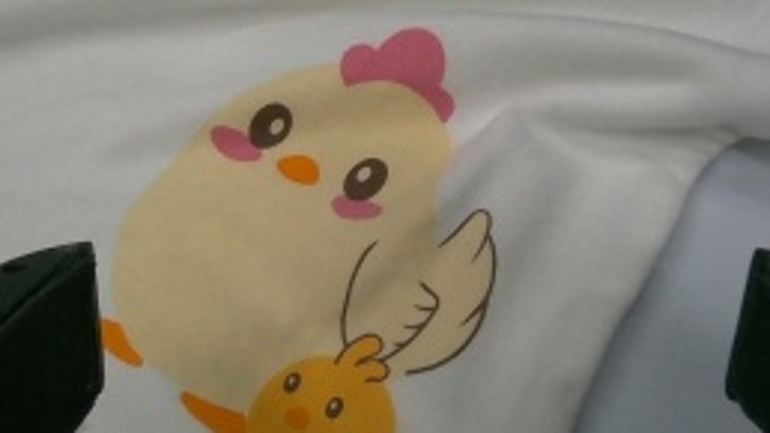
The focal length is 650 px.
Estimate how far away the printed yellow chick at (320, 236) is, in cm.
15.6
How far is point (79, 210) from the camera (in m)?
0.172
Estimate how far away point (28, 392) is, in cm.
7.1
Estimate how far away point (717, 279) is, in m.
0.139
